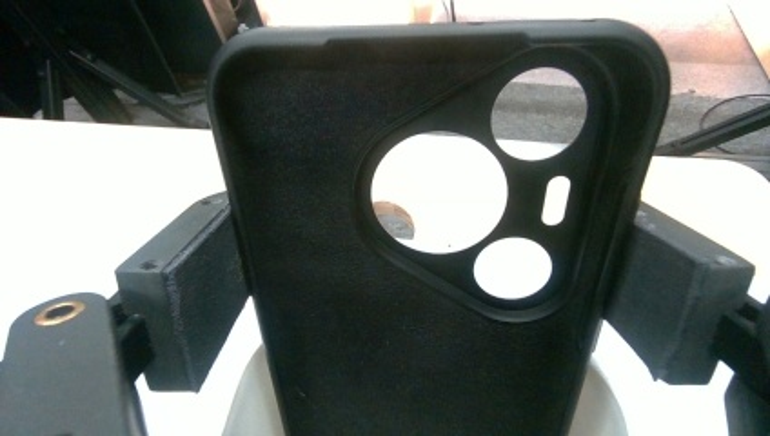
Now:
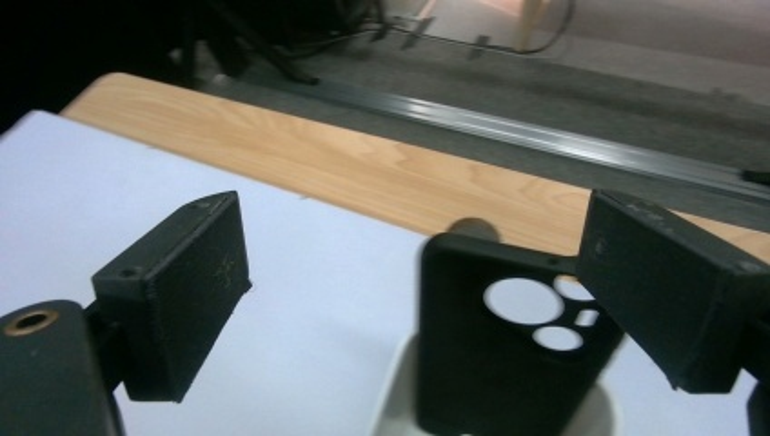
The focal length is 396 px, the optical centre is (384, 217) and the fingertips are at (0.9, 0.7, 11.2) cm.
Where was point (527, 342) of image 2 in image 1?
[465, 293]
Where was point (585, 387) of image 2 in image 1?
[576, 357]
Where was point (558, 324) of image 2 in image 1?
[509, 231]
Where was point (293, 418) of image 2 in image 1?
out of view
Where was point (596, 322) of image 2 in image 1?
[568, 208]
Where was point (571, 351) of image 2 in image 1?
[539, 292]
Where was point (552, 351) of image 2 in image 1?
[510, 302]
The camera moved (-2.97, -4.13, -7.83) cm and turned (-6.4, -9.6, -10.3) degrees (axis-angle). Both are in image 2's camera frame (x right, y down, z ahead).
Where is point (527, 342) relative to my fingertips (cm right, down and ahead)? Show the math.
Same point in image 1: (465, 293)
Lens distortion: small
With the camera's turn undone = (465, 293) rotated by (6.4, 9.6, 10.3) degrees = (523, 270)
Disparity in y = 270 - 342 = -72 px
Pixels from centre = 270 - 217 = 53 px
Depth = (focal length × move down - pixels from centre × move ahead) / disparity = (396 × (-4.13) - 53 × (-7.83)) / (-72) = (-1635.48 - (-414.99)) / (-72) = -1220.49 / (-72) = 17.0 cm
Right of the camera = (x - centre x) × depth / focal length = (527 - 384) × 17.0 / 396 = 6.1 cm
Down from the camera = (y - centre y) × depth / focal length = (342 - 217) × 17.0 / 396 = 5.4 cm
Offset = (right, down, depth) - fingertips = (6.1, 5.4, 17.0) - (0.9, 0.7, 11.2) = (5.2, 4.7, 5.8) cm
Between the fingers? no
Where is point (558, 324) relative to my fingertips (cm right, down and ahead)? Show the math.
Same point in image 1: (509, 231)
Lens distortion: small
With the camera's turn undone = (509, 231) rotated by (6.4, 9.6, 10.3) degrees = (585, 216)
Disparity in y = 216 - 324 = -108 px
Pixels from centre = 216 - 217 = -1 px
Depth = (focal length × move down - pixels from centre × move ahead) / disparity = (396 × (-4.13) - (-1) × (-7.83)) / (-108) = (-1635.48 - 7.83) / (-108) = -1643.31 / (-108) = 15.2 cm
Right of the camera = (x - centre x) × depth / focal length = (558 - 384) × 15.2 / 396 = 6.7 cm
Down from the camera = (y - centre y) × depth / focal length = (324 - 217) × 15.2 / 396 = 4.1 cm
Offset = (right, down, depth) - fingertips = (6.7, 4.1, 15.2) - (0.9, 0.7, 11.2) = (5.8, 3.4, 4.0) cm
Between the fingers? no
